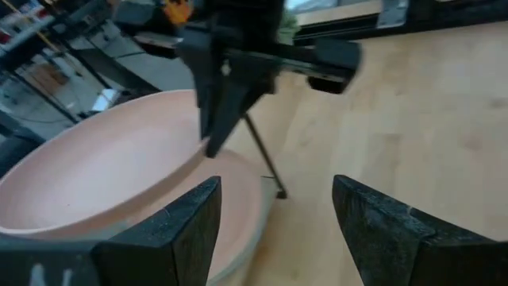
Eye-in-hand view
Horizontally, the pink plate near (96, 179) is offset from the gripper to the left.
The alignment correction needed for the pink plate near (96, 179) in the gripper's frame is 5.9 in left and 1.9 in down.
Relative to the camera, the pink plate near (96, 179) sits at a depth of 8.7 in.
